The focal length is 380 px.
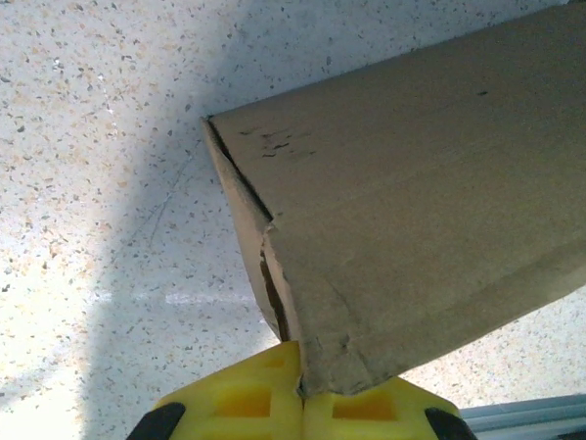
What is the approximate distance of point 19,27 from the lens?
0.663 feet

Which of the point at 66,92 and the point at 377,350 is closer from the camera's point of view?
the point at 377,350

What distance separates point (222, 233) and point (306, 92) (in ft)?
0.353

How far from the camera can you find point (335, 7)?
240mm

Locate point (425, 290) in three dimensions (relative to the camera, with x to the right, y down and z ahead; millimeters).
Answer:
(27, 14, 76)

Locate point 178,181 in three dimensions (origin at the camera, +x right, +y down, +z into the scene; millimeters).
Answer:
(-73, -24, 245)

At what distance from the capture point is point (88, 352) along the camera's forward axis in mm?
260

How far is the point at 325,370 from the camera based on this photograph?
0.069 metres

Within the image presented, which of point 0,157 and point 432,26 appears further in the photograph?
point 432,26

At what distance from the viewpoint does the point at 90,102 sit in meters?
0.220

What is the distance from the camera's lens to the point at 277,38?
0.236 meters

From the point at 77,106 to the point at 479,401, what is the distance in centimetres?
43.3

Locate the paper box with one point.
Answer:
[427,187]

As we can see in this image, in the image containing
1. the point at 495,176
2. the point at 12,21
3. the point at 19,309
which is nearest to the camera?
the point at 495,176

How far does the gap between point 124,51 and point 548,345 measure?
457mm

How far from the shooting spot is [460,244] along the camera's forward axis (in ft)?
0.280

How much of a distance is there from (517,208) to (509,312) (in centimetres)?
3.3

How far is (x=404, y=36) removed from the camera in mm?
257
